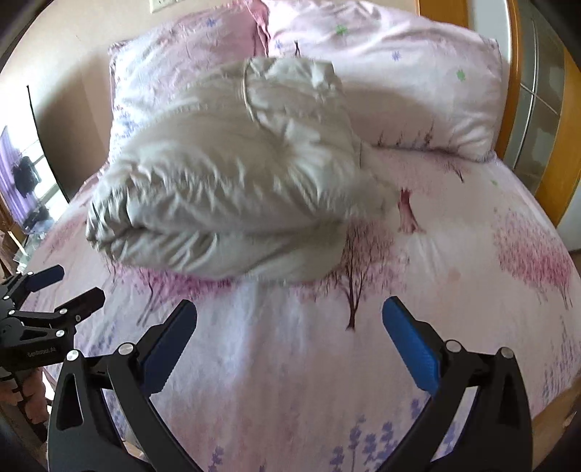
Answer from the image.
Which is more close to camera, point (331, 154) or point (437, 202)? Tell me briefly. Comparing how far point (331, 154) and point (437, 202) are from the camera, the nearer is point (331, 154).
Which is more close to camera, point (435, 232) or point (352, 114)? Tell me briefly. Comparing how far point (435, 232) and point (352, 114) are from the camera, the nearer is point (435, 232).
Which is more close to camera, point (400, 173) or point (323, 264)? Tell me briefly. Comparing how far point (400, 173) and point (323, 264) are from the camera, the nearer is point (323, 264).
